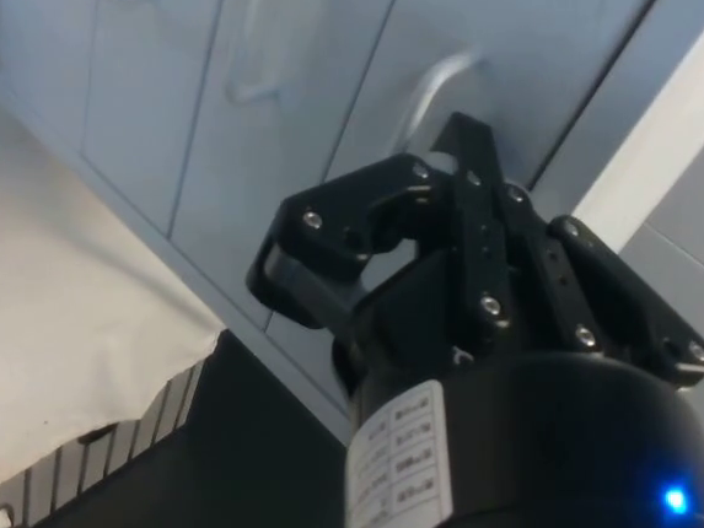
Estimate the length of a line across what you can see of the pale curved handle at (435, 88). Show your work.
Real size ≈ 3.4 cm
Edge pixels: (398, 132), (468, 51)
Size in pixels = √((468 − 398)² + (132 − 51)²) = 107 px
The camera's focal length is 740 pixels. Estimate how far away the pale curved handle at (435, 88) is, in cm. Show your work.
Distance = focal length × real size / size in pixels = 740 × 3.4 / 107 = 23.5 cm
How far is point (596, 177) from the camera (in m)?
0.228
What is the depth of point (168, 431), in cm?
112.2
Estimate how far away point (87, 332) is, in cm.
75.5
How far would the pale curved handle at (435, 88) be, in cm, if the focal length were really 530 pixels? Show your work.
Distance = focal length × real size / size in pixels = 530 × 3.4 / 107 = 16.8 cm
